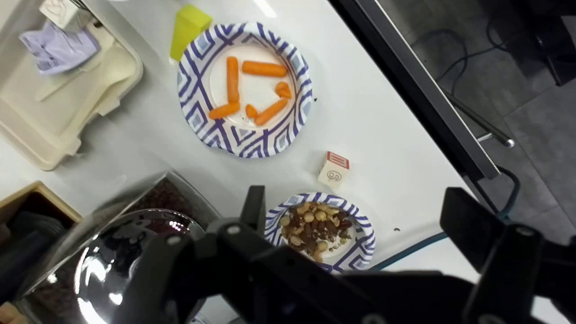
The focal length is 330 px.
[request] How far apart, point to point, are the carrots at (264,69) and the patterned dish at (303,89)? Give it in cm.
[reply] Approx. 5.4 cm.
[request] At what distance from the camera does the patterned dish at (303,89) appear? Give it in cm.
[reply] Approx. 34.6 cm.
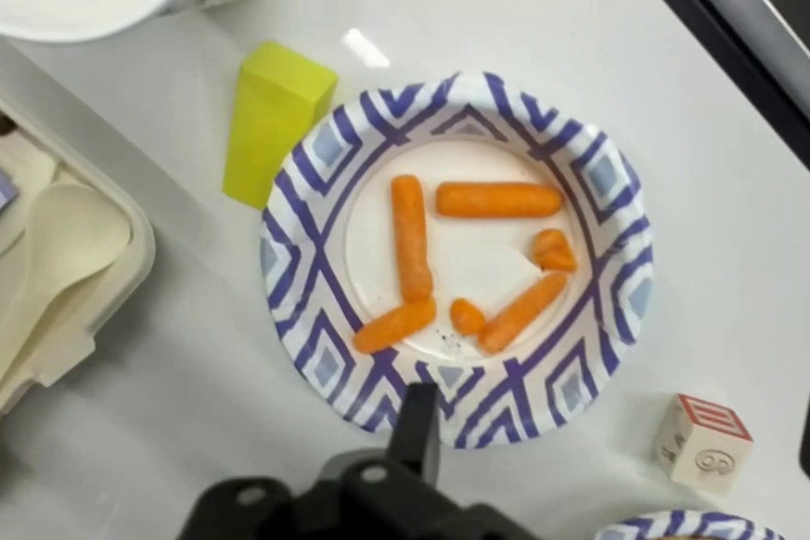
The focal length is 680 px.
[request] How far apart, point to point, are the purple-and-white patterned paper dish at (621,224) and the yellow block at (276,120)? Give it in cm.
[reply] Approx. 13.6 cm.
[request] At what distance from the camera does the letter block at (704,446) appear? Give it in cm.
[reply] Approx. 29.8 cm.
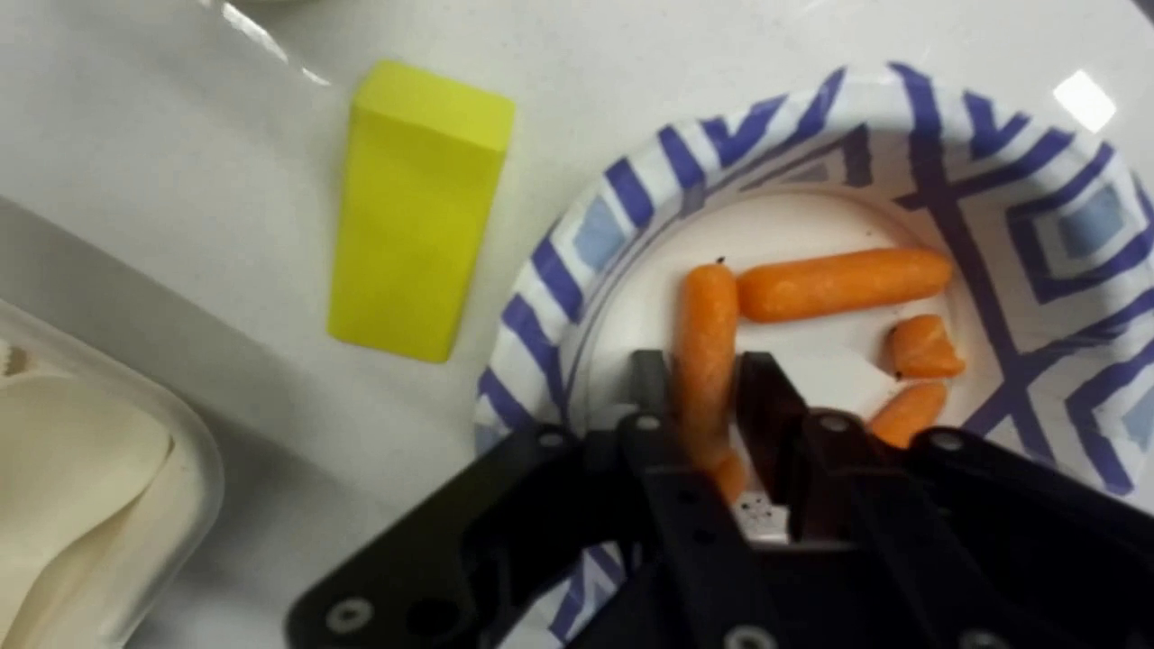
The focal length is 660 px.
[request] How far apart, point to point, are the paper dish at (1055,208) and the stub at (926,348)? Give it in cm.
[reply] Approx. 4.4 cm.
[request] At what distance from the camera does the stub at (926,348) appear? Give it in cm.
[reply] Approx. 16.6 cm.
